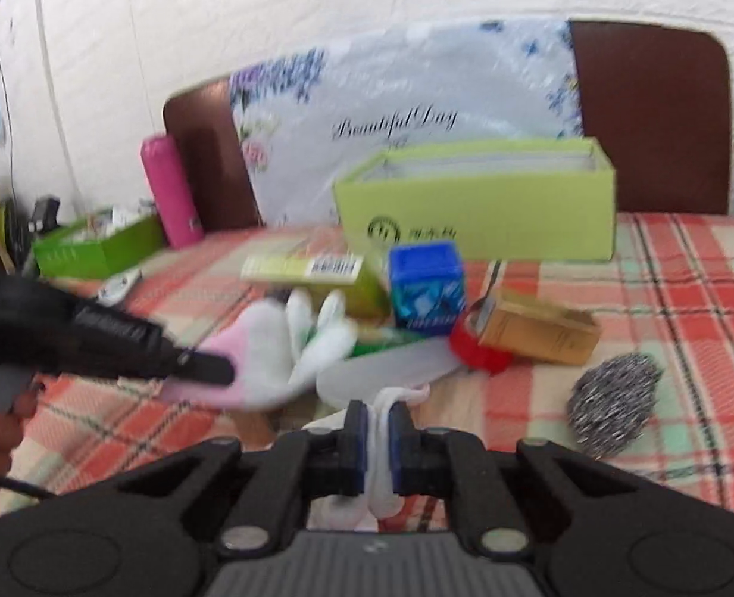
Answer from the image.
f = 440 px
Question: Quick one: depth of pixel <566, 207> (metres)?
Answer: approx. 0.36 m

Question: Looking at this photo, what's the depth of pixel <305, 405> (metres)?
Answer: approx. 0.27 m

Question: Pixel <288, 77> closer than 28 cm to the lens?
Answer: no

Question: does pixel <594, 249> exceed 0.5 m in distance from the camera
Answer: no

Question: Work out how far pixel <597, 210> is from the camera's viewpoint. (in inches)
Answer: approx. 14 in

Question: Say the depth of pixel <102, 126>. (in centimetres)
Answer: approx. 74 cm

